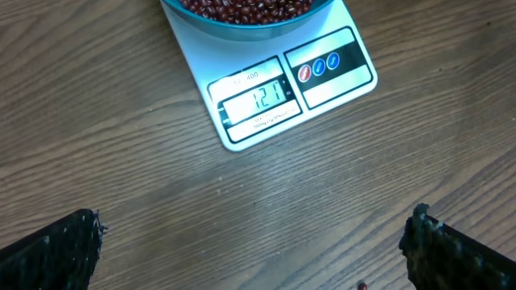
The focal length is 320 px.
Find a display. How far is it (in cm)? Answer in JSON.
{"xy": [257, 100], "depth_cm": 27.8}
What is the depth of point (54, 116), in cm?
28.2
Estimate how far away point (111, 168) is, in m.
0.277
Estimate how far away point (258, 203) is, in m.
0.280
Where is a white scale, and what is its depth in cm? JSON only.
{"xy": [272, 82], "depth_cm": 28.0}
